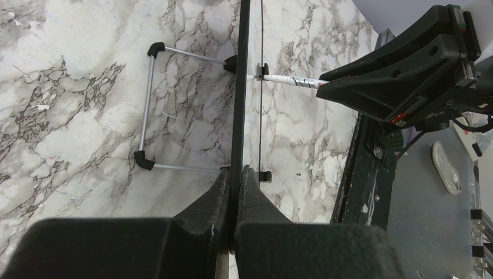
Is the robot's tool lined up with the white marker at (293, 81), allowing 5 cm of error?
No.
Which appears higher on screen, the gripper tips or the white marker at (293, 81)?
The white marker at (293, 81).
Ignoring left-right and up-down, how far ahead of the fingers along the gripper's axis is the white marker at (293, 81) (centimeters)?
14.9
